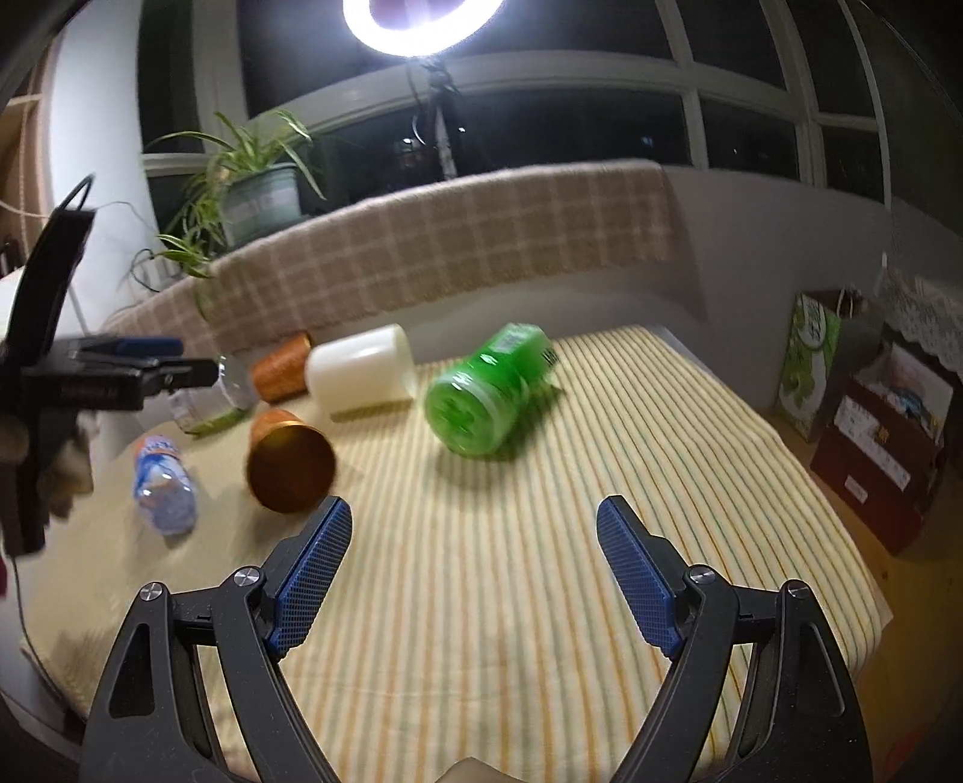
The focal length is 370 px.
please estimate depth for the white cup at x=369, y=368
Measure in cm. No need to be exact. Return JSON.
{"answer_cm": 32}
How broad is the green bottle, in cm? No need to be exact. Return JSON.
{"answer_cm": 6}
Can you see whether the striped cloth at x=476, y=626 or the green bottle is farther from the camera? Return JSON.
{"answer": "green bottle"}
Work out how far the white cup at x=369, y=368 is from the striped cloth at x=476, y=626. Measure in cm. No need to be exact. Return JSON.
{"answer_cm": 23}
